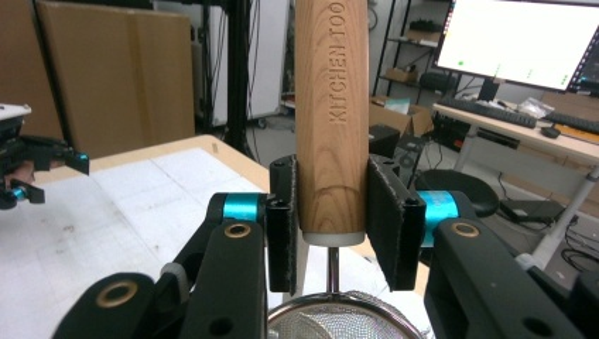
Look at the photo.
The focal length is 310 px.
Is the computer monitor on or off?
The monitor is on, with a bright screen.
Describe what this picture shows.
A black gripper holds a kitchen tool by its wood-look handle above a white-topped table, with cardboard boxes and a computer desk in the background.
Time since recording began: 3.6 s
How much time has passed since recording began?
3.6 seconds
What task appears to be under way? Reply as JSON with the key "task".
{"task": "holding a mesh strainer by its handle with a gripper over a table"}
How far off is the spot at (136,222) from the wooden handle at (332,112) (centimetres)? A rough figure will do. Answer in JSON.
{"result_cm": 55}
